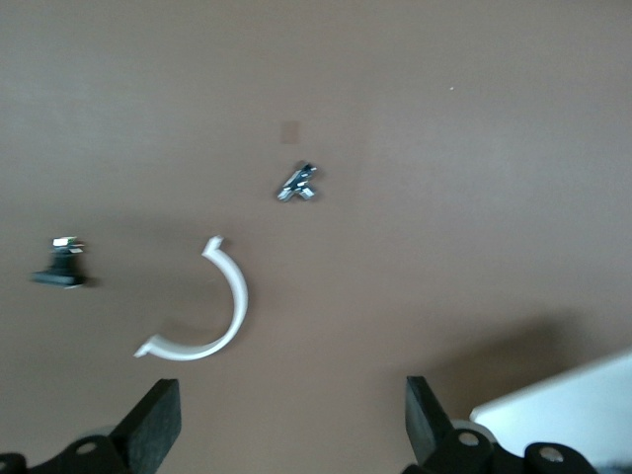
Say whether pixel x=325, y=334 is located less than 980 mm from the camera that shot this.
yep
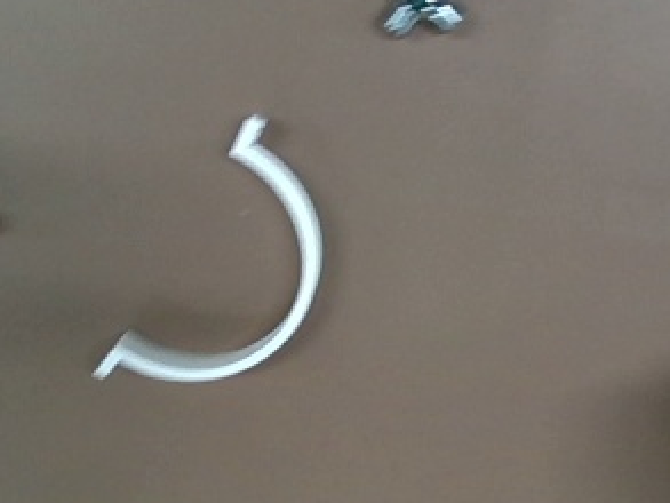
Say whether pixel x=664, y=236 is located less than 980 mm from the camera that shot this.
yep
